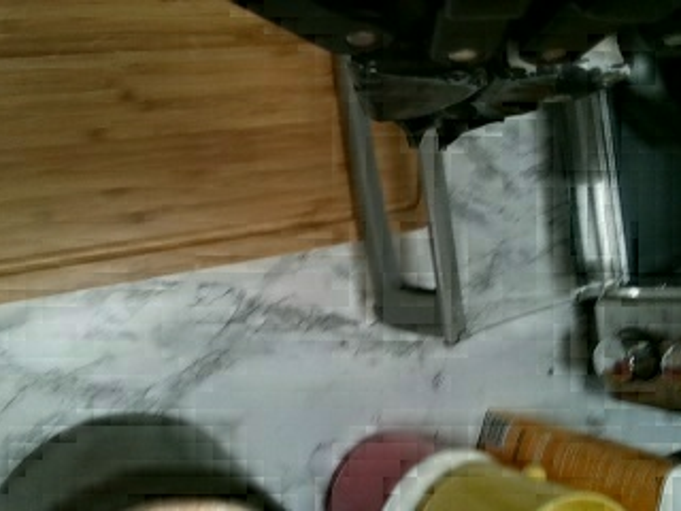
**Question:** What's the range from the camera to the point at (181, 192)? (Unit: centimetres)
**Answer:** About 40.2 cm.

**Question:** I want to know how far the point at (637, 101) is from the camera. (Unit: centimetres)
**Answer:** About 49.3 cm.

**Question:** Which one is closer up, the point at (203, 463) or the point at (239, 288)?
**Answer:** The point at (203, 463).

